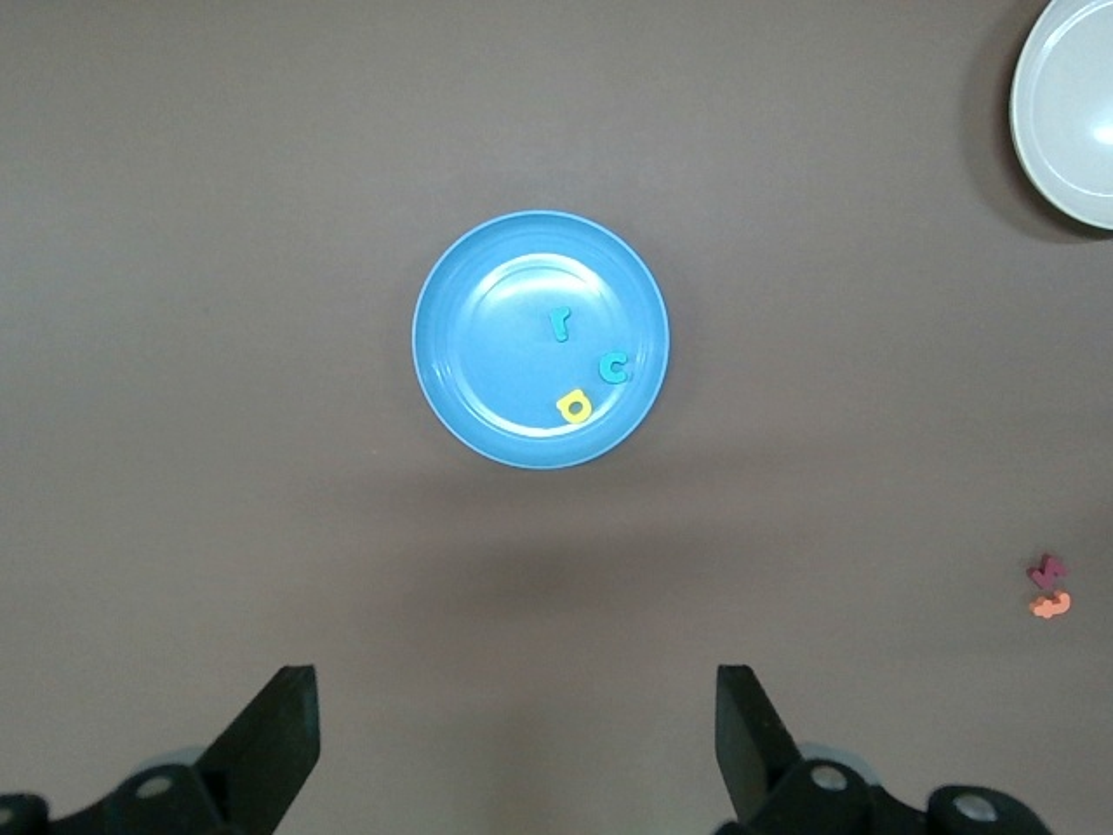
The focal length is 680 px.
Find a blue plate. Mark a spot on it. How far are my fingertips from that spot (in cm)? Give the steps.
Where the fingertips would meet: at (519, 680), depth ≈ 16.4 cm
Blue plate: at (539, 317), depth ≈ 53.5 cm
Ahead = object depth − fingertip depth = 53.5 − 16.4 = 37.1 cm
Right of the fingertips ≈ -0.7 cm
Down from the fingertips ≈ -14.7 cm
Straight-line distance = √(ahead² + right² + down²) = √(37.1² + (-0.7)² + (-14.7)²) = 39.9 cm
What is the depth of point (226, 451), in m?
0.560
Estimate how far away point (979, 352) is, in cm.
54.0
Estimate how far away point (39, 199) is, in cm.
52.7
